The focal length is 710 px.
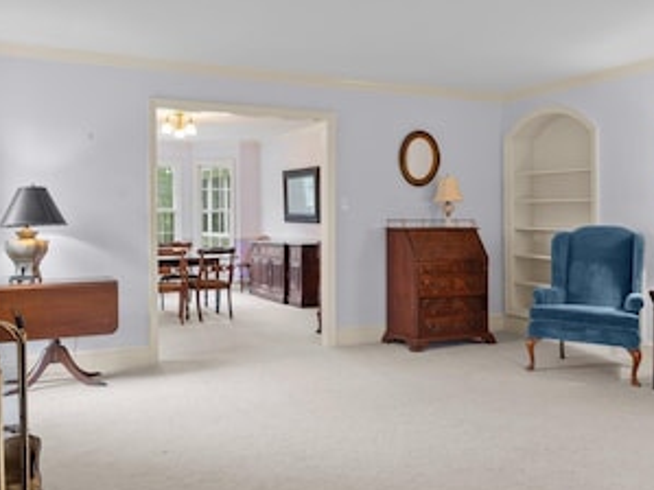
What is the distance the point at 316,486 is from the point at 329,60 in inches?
123

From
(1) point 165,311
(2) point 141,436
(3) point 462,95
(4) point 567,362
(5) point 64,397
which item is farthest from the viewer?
(1) point 165,311

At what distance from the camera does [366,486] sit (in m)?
2.98

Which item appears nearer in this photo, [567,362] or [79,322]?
[79,322]

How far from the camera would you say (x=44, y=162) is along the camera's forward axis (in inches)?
181

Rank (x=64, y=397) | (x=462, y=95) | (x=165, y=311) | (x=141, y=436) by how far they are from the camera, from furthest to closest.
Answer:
(x=165, y=311), (x=462, y=95), (x=64, y=397), (x=141, y=436)

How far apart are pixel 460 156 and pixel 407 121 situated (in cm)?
62

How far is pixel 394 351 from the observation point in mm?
5717

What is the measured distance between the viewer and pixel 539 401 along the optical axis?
4.31 meters

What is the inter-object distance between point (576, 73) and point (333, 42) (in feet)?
7.28

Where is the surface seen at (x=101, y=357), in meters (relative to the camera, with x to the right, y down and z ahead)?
(-1.56, 0.77, 4.87)

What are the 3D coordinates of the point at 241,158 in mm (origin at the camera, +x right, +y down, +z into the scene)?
(-1214, -1228, 9807)

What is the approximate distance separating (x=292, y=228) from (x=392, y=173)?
10.4ft

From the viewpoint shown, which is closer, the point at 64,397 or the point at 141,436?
the point at 141,436

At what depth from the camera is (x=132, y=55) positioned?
477 centimetres

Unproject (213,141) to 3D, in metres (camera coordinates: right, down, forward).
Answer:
(-1.59, -1.46, 9.65)

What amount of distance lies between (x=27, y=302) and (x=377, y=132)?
10.4 ft

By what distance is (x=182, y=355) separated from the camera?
217 inches

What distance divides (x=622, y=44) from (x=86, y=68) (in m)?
3.62

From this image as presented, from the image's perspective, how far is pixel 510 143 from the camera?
652 cm

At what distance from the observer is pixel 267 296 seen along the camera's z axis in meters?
8.80

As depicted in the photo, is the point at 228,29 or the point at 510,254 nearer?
the point at 228,29

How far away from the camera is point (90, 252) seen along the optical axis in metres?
4.80
